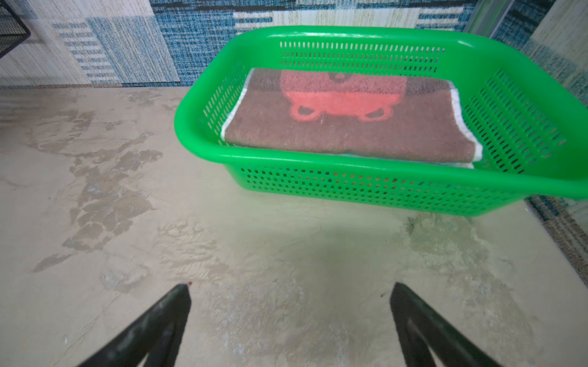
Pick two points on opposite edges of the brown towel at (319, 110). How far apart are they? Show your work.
True span ≈ 25.6 cm
Edges: (236, 104), (463, 122)
Span in pixels = √((463 - 236)² + (122 - 104)²) = 228 px
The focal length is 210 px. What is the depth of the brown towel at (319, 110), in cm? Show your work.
Distance = focal length · true span / span in pixels = 210 · 25.6 / 228 = 23.6 cm
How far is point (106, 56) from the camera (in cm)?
41.7
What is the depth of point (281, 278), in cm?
20.2
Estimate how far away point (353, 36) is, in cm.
30.7
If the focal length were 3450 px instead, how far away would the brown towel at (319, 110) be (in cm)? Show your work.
Distance = focal length · true span / span in pixels = 3450 · 25.6 / 228 = 387.4 cm
